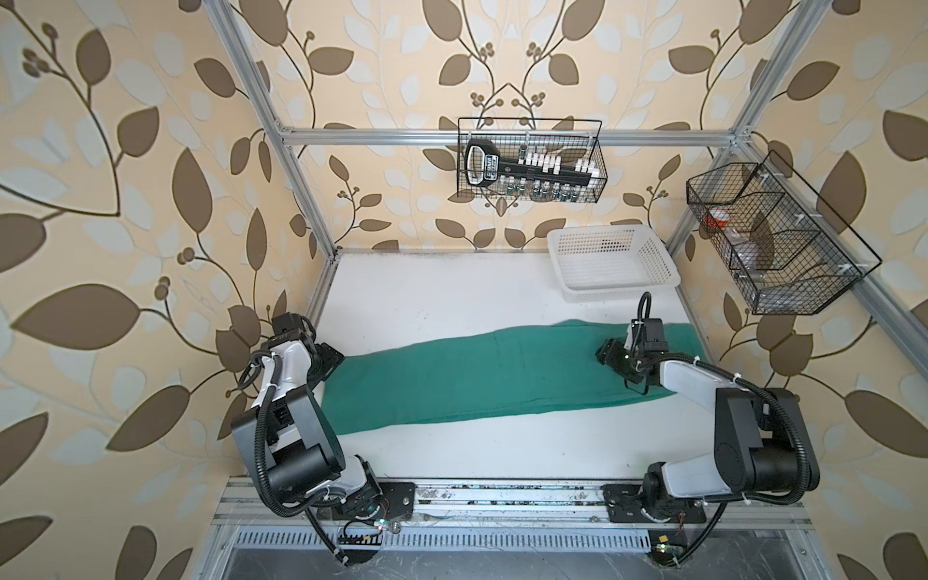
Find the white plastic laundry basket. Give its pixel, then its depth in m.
(591, 263), 1.195 m
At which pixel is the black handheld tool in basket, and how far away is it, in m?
(484, 164), 0.860 m
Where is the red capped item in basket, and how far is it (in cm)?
(716, 217), 89.0 cm
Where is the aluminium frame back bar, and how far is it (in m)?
(292, 137), 0.928 m
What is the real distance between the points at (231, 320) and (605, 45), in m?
1.03
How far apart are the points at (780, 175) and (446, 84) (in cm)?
79.6
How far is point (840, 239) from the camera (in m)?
0.68
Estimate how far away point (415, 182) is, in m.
1.05
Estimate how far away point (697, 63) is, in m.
0.81
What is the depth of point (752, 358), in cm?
89.4
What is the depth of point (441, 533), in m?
0.72
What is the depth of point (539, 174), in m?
0.85
